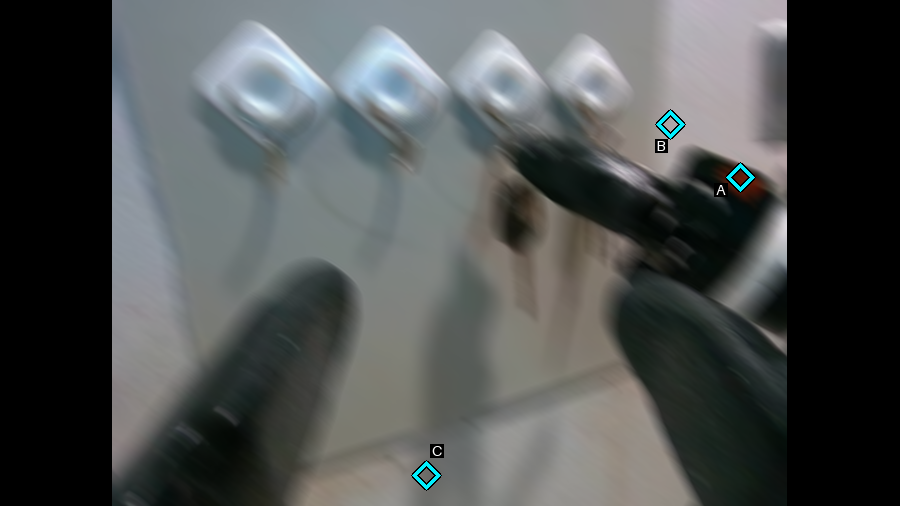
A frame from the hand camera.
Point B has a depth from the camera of 29.2 cm.
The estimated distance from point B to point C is 28.0 cm.
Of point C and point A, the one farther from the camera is point C.
